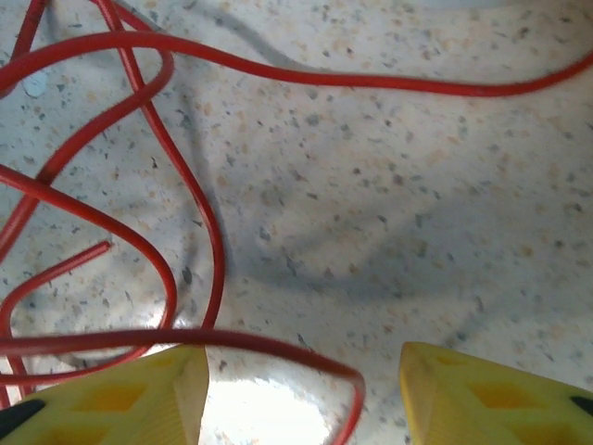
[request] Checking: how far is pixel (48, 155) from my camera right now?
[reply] It's 4.2 inches away.
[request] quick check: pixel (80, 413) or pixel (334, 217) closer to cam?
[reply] Pixel (80, 413) is closer.
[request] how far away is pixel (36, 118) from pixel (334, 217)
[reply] 3.7 inches
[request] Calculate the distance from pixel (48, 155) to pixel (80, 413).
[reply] Estimated: 3.1 inches.
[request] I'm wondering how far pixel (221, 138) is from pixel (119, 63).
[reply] 1.5 inches or so.
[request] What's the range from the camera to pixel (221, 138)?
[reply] Depth: 4.1 inches.
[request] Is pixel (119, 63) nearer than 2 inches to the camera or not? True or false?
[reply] false
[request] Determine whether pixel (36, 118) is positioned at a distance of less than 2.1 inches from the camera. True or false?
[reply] false
